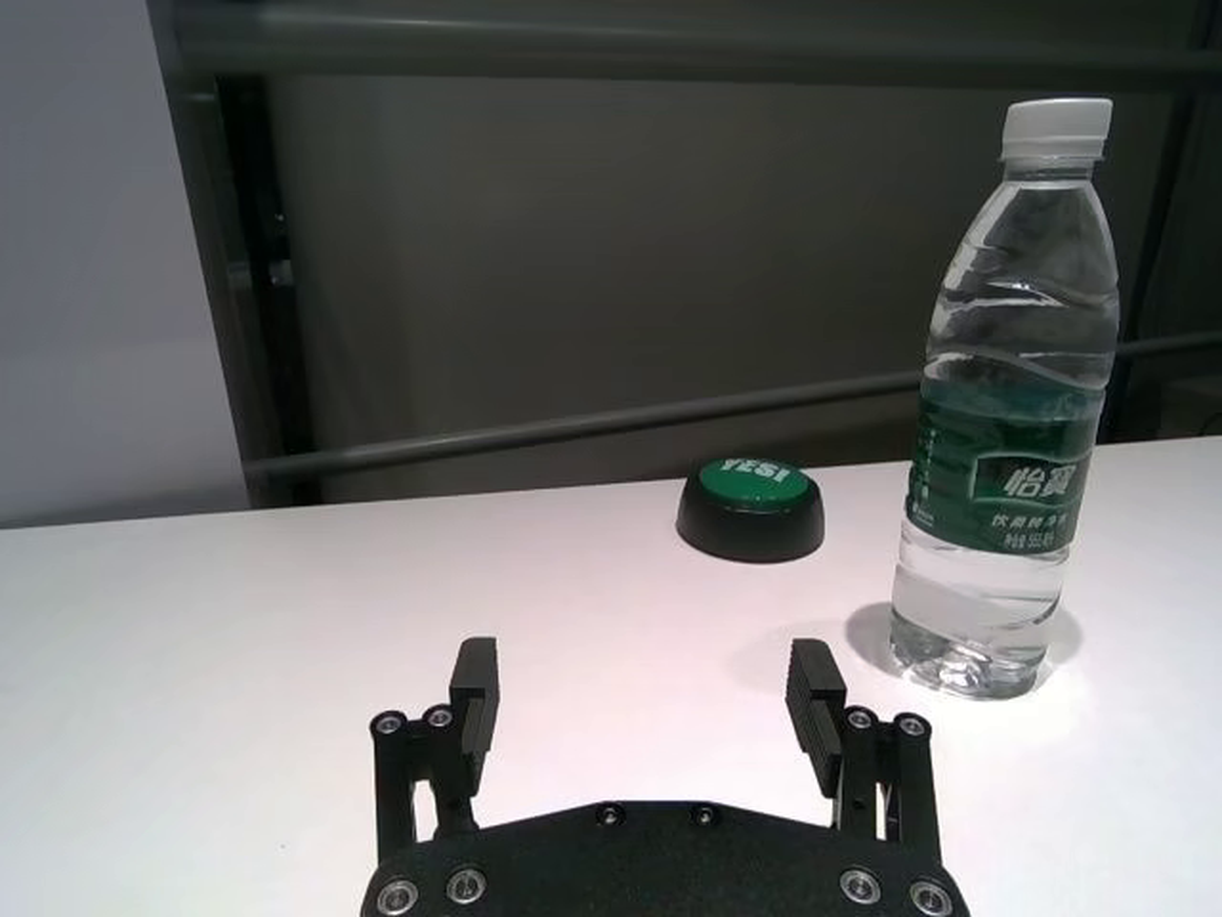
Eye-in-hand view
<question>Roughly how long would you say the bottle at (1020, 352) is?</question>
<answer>The overall length of the bottle at (1020, 352) works out to 22.1cm.</answer>
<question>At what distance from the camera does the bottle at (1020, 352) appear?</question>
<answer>The bottle at (1020, 352) has a depth from the camera of 25.7cm.</answer>
